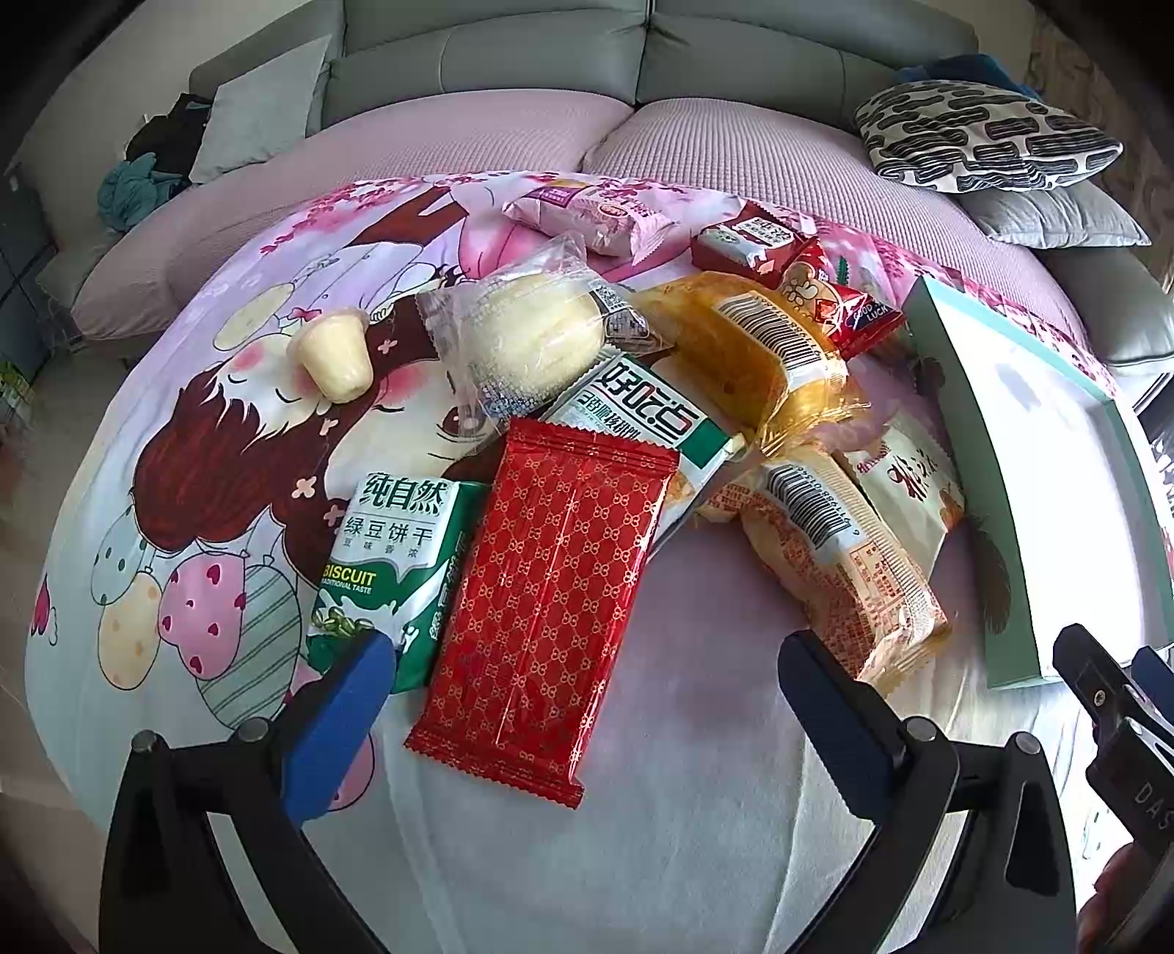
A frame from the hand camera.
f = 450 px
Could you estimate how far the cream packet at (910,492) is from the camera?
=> ~14.1 cm
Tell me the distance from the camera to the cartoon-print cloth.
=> ~19.1 cm
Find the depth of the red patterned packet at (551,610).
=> ~13.4 cm
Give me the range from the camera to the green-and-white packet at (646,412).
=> ~16.2 cm
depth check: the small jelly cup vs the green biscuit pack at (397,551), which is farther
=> the small jelly cup
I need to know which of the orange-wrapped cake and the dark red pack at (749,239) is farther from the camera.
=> the dark red pack
